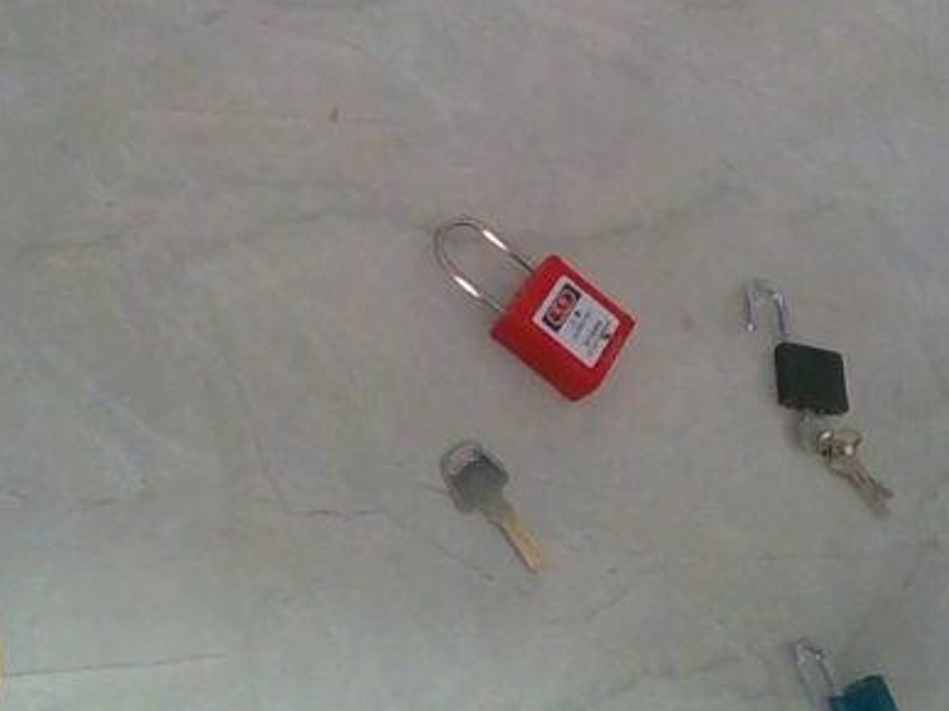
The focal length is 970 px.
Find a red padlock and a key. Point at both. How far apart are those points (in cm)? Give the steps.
Red padlock: at (562, 324), depth ≈ 37.8 cm
Key: at (474, 479), depth ≈ 35.5 cm
Gap across the image ≈ 6.5 cm
Depth gap = 37.8 − 35.5 = 2.3 cm
Straight-line distance = √(gap across the image² + depth gap²) = √(6.5² + 2.3²) = 6.9 cm
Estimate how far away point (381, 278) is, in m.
0.378
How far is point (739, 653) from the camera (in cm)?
36.9
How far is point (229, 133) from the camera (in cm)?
37.9
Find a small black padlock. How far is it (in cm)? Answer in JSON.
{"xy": [812, 386], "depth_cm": 43.2}
